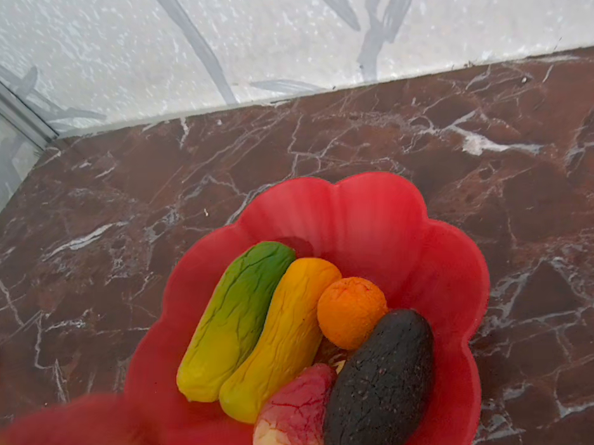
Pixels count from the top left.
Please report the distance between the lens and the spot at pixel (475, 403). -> 200 mm.
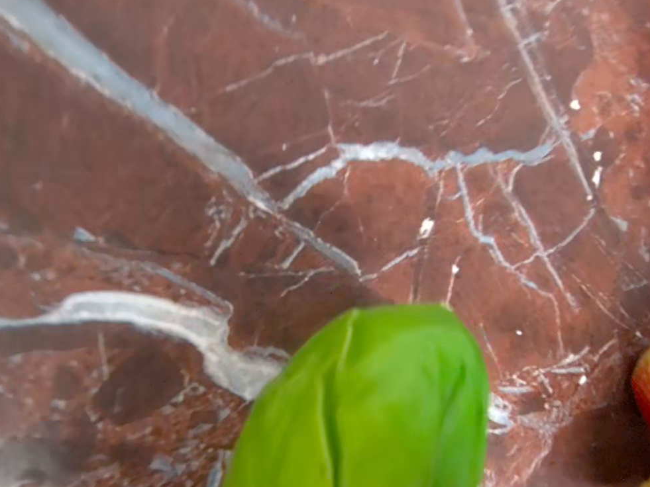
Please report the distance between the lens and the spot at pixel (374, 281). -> 108 mm.
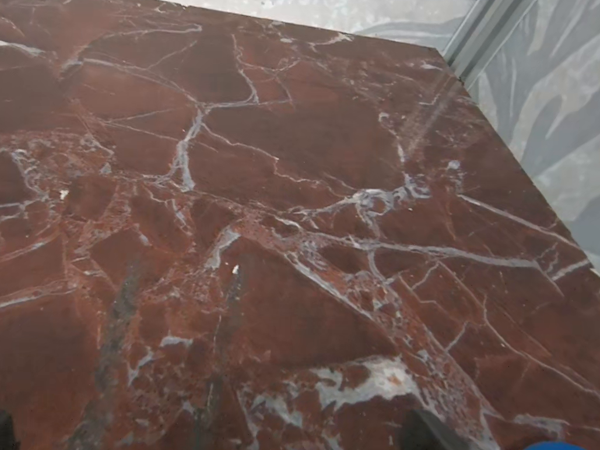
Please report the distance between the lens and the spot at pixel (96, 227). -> 190 mm.
